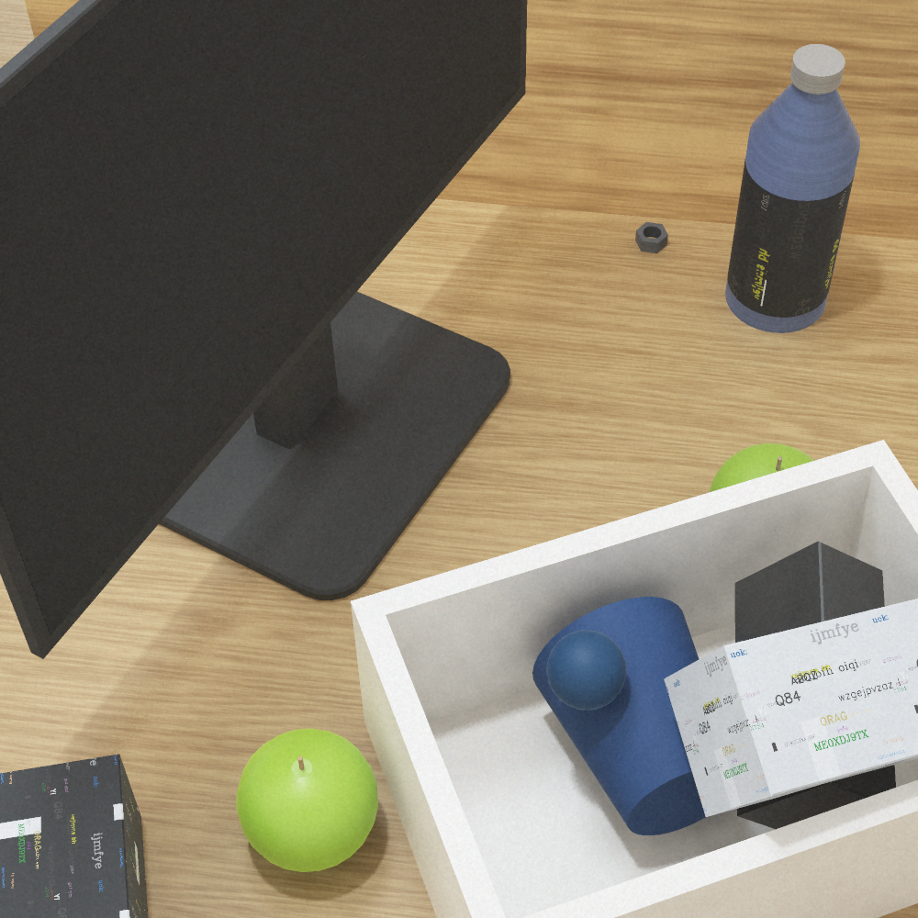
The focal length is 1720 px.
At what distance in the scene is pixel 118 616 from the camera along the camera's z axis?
1.003 meters

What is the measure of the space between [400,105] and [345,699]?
341 millimetres

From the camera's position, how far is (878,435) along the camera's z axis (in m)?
1.079

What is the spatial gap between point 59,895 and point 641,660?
0.308m

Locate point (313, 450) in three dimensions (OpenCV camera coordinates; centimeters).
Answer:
(-9.0, -0.5, 106.6)

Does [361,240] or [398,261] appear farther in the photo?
[398,261]

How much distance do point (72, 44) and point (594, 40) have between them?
23.37 inches

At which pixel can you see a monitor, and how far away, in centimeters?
(230,283), 89.6 centimeters

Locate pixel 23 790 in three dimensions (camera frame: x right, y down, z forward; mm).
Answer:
(-217, 165, 855)

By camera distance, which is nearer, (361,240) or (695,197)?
(361,240)

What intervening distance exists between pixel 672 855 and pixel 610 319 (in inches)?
15.27

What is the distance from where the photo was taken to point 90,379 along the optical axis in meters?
0.813

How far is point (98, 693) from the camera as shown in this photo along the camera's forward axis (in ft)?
3.185

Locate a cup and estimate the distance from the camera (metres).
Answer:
[637, 717], 0.863 metres

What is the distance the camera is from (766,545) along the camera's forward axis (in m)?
0.936

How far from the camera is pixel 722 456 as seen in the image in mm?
1071

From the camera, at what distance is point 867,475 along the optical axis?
91.8 centimetres

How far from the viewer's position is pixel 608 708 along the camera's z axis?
34.31 inches

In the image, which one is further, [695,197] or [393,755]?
[695,197]
